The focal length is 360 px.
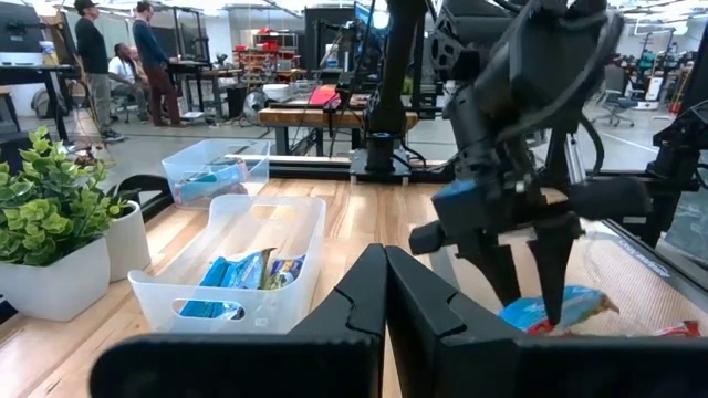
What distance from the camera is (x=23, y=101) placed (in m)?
3.512

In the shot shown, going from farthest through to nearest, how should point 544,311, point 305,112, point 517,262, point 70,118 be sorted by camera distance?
point 70,118 > point 305,112 > point 517,262 > point 544,311

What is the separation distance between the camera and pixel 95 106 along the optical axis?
12.164ft

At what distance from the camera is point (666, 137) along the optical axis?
28.58 inches

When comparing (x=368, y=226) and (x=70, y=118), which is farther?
(x=70, y=118)

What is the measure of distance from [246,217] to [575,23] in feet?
1.284

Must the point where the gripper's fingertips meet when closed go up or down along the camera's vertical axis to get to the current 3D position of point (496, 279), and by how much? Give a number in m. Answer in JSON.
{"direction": "down", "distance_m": 0.047}

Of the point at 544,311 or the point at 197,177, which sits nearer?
the point at 544,311

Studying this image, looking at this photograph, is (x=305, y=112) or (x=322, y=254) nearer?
(x=322, y=254)

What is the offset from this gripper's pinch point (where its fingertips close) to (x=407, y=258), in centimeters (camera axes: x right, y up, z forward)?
(0.3, 0.5, -1.7)

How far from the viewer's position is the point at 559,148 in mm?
712

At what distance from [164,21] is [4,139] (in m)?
2.253

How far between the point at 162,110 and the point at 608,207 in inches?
192.50

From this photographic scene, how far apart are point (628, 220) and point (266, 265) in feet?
2.469

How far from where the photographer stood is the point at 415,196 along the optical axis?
67.7 centimetres

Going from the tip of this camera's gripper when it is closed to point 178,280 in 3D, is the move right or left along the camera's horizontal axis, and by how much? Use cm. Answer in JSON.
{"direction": "left", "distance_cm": 18.3}

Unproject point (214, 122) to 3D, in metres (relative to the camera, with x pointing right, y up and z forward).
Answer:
(-1.869, 1.048, 4.675)

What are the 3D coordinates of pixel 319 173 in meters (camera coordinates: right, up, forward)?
(-0.080, 0.062, 0.764)

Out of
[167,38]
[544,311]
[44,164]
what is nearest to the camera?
[544,311]

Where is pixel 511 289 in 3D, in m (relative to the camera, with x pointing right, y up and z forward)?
(0.134, -0.075, 0.308)

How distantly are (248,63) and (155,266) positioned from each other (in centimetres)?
469.7

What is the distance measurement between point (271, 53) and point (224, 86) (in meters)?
0.760

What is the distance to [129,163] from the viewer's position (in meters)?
3.243

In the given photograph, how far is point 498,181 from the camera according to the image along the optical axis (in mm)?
257

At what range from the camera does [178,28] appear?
13.939 feet

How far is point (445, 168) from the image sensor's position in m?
0.748

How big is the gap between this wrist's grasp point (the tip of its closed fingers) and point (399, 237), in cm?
41.8
